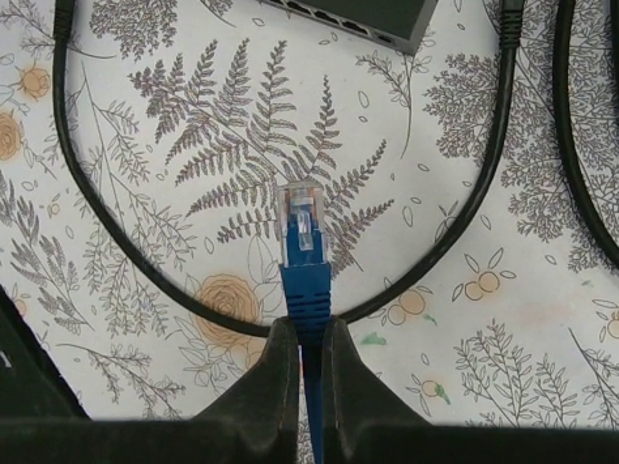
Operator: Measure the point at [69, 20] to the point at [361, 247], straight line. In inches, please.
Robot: 7.9 in
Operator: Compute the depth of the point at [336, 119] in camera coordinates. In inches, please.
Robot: 10.0 in
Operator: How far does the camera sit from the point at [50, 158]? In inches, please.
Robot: 11.9 in
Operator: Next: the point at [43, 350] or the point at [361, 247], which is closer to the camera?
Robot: the point at [361, 247]
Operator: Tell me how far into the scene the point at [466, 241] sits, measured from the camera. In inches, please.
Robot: 9.3 in
